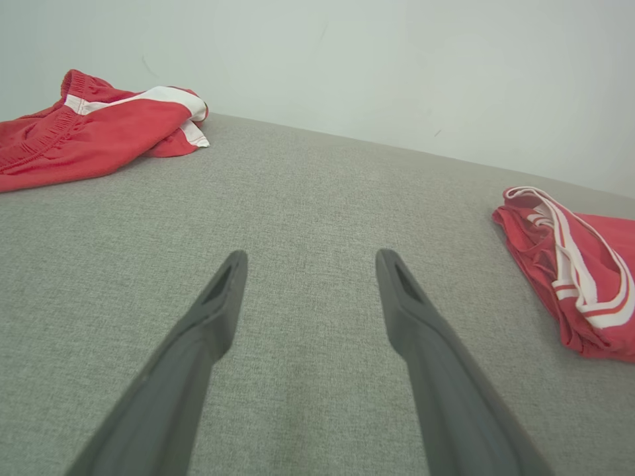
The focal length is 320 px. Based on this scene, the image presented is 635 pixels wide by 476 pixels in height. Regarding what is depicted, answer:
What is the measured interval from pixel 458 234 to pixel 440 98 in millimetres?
443

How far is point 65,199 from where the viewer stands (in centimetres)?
25.4

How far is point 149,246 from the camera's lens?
229 millimetres

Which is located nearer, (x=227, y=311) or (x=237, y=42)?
(x=227, y=311)

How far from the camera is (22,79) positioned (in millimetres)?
612

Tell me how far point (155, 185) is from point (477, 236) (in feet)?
0.98

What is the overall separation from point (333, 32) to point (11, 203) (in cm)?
55.0

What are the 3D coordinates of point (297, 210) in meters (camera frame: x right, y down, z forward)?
(-0.017, -0.024, 0.287)

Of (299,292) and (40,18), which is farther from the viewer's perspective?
(40,18)

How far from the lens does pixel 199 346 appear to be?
72 mm

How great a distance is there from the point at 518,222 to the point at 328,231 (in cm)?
18.5

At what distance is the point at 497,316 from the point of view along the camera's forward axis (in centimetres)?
23.6

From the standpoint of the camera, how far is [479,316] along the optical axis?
233mm

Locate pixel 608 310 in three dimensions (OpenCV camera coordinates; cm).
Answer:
(19.5, 4.8, 21.0)

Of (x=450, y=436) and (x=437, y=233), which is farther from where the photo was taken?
(x=437, y=233)

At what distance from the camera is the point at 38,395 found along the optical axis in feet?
0.50

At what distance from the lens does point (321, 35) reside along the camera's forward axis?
0.58 meters
